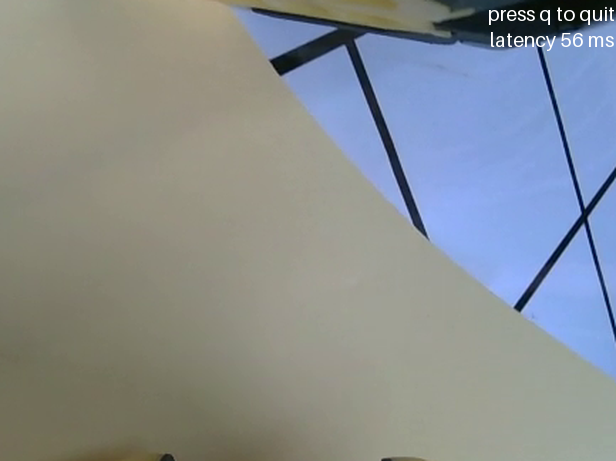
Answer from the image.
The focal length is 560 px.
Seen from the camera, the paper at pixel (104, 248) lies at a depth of 9.1 cm.
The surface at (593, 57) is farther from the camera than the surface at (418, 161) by 9.2 cm.
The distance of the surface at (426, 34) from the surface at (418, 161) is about 5.5 cm.
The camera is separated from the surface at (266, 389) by 11.2 cm.
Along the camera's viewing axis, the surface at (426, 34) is 10.4 cm out.
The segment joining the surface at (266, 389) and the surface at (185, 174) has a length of 4.6 cm.
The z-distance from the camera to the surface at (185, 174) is 10.4 cm.
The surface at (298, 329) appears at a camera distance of 12.0 cm.
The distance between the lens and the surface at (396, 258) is 14.5 cm.
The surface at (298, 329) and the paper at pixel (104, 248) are 4.6 cm apart.
